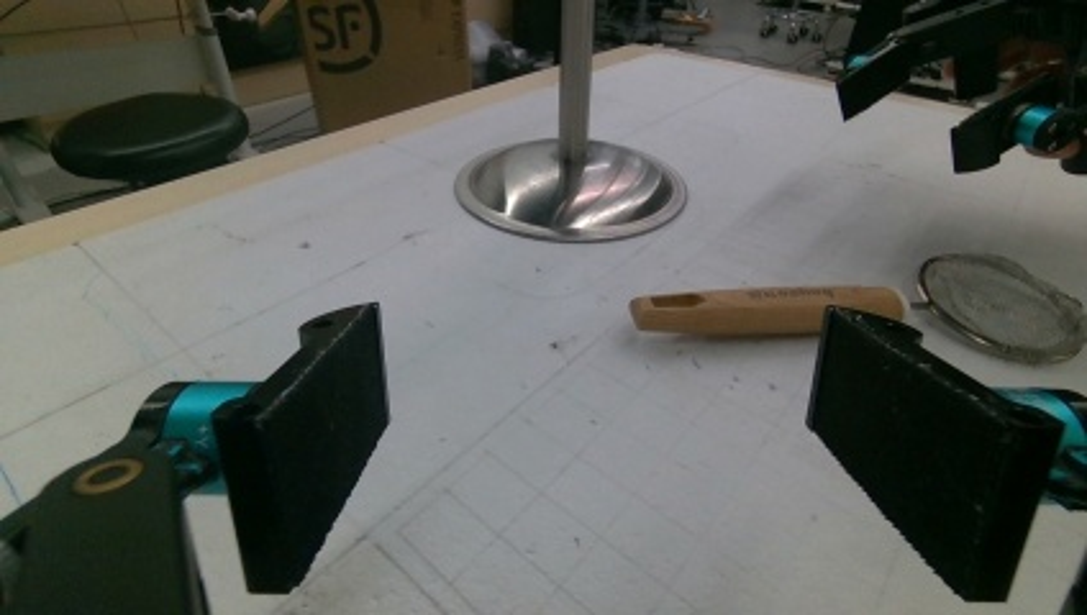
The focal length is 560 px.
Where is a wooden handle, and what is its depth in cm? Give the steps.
Pixel: (737, 313)
Endpoints: (631, 311), (903, 311)
Apparent size = 903 - 631 = 272 px
True size: about 12.4 cm
Depth = focal length * true size / apparent size = 560 * 12.4 / 272 = 25.5 cm
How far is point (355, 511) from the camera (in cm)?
17.9
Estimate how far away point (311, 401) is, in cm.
7.3
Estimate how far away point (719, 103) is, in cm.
51.0
